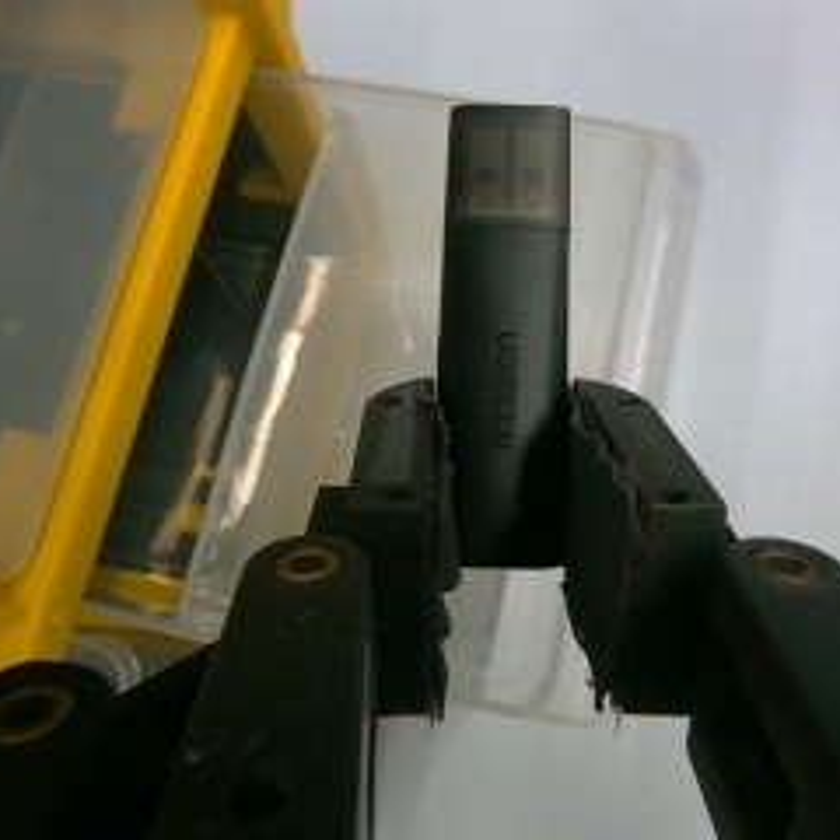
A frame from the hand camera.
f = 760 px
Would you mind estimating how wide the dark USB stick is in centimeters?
1.4 cm.
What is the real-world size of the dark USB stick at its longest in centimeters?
5.2 cm.
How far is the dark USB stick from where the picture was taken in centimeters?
8.6 cm.
